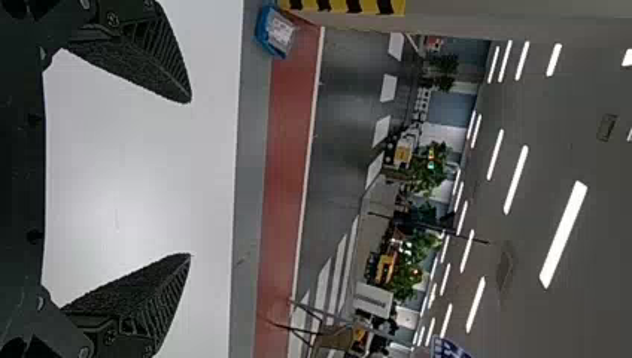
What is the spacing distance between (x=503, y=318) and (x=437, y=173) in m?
4.86

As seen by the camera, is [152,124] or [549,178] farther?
[549,178]

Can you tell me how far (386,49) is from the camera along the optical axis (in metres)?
6.03

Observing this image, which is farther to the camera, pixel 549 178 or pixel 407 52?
pixel 407 52

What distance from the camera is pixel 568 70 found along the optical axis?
449.1 cm

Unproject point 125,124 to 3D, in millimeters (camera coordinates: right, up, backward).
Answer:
(-191, 53, -322)

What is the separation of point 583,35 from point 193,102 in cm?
232.1

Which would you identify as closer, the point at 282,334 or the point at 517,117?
the point at 282,334

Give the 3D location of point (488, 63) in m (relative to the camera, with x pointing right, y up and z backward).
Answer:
(6.187, 4.113, -11.528)

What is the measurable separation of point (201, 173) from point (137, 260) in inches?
5.38

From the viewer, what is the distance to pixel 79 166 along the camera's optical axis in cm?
28.8

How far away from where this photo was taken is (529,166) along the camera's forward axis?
5.18 meters

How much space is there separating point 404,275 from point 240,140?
29.796 feet

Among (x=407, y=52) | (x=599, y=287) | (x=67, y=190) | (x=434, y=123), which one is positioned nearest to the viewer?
(x=67, y=190)

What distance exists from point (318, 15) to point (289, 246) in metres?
2.10

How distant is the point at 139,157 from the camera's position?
0.35 m

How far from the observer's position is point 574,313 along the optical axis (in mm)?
3034

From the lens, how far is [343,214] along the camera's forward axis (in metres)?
5.48

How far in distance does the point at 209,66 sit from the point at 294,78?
2195 millimetres

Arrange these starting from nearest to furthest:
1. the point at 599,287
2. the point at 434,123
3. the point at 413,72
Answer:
the point at 599,287 < the point at 413,72 < the point at 434,123

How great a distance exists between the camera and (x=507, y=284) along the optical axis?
495.5cm

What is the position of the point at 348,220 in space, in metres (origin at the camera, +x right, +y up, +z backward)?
(0.580, -0.772, -5.897)

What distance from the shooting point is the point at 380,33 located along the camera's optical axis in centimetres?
521.4
